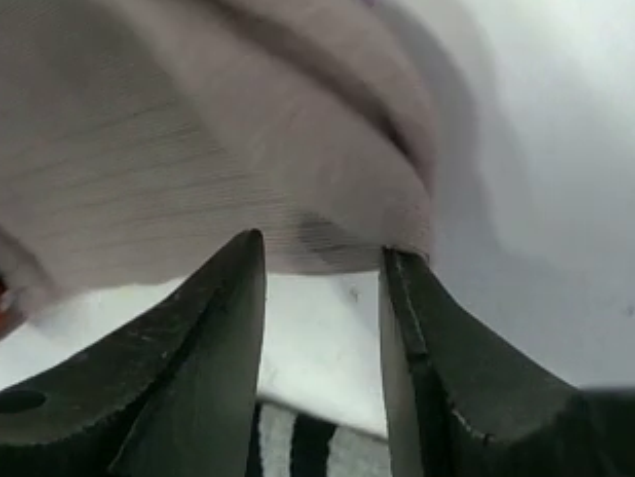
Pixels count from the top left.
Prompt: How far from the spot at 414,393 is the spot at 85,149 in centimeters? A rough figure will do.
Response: 12 centimetres.

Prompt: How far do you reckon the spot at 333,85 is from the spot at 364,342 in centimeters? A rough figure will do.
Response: 7 centimetres.

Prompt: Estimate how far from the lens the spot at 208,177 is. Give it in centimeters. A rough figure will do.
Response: 17 centimetres.

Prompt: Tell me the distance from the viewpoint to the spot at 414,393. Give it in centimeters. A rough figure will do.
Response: 8 centimetres.

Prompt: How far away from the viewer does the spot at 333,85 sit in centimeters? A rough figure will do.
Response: 13 centimetres.

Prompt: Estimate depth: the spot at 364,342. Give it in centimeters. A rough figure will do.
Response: 18 centimetres.

